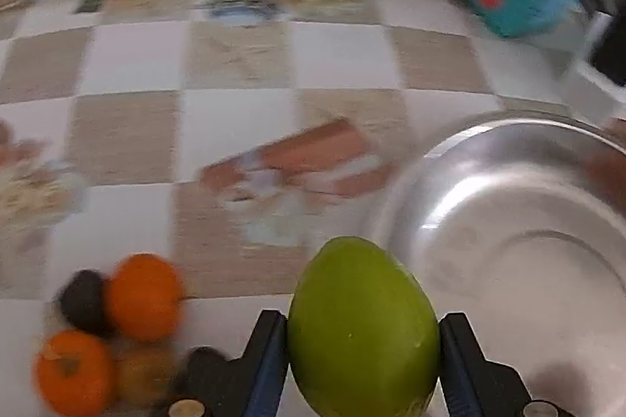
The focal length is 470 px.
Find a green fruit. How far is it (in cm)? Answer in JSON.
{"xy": [364, 325], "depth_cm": 10.1}
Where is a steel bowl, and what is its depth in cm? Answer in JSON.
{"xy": [533, 226], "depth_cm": 25.1}
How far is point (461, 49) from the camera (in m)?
0.316
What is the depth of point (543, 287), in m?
0.234
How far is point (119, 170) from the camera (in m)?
0.220
